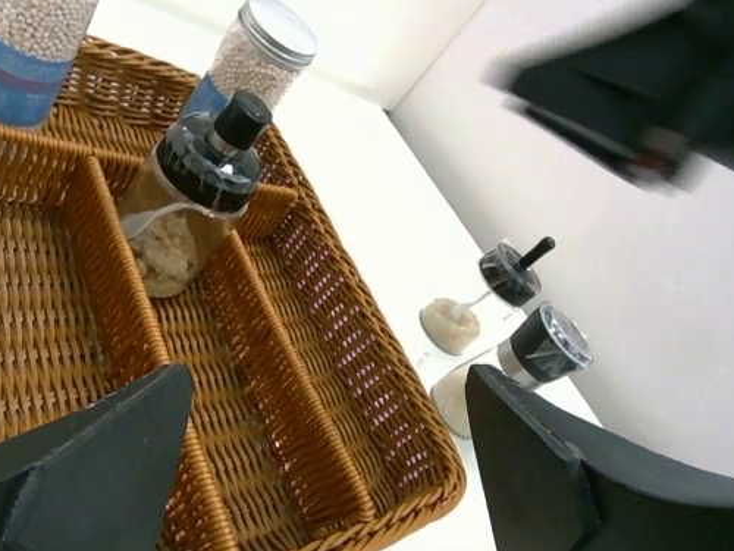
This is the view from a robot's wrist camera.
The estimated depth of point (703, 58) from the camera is 245 mm.
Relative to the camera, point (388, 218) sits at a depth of 712 mm.
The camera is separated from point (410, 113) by 1011 mm.
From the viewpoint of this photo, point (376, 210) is 703 mm away.
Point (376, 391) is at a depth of 418 mm.
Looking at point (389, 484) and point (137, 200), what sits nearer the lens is point (137, 200).
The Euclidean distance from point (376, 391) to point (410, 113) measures 699 mm.
